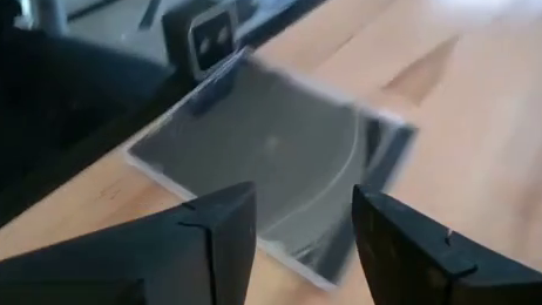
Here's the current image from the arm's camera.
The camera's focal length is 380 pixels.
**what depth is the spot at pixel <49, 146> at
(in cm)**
24.7 centimetres

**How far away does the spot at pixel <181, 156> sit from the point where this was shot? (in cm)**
23.8 centimetres

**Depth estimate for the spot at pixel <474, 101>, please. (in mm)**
292 millimetres

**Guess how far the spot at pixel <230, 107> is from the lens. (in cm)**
27.0 centimetres

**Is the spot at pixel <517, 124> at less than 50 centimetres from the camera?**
yes

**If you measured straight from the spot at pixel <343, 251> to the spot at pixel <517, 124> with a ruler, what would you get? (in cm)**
17.6 centimetres

